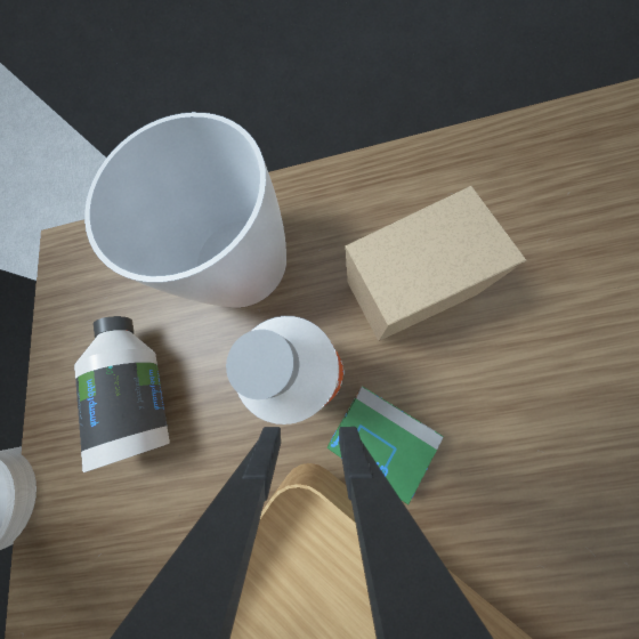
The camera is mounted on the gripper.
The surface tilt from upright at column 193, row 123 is 1°.
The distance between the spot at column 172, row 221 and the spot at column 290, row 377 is 22.3 cm.
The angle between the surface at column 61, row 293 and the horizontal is 0°.
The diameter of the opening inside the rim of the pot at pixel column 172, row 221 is 12.1 cm.
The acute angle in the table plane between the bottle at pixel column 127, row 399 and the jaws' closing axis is 72°.
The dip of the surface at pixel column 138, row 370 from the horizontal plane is 69°.
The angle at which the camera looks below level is 75°.
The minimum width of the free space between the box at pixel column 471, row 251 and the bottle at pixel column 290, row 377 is 3.8 cm.
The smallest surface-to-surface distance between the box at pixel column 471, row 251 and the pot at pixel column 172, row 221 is 5.4 cm.
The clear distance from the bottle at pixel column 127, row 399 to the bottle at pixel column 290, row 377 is 10.2 cm.
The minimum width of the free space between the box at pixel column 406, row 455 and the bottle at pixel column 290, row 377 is 1.5 cm.
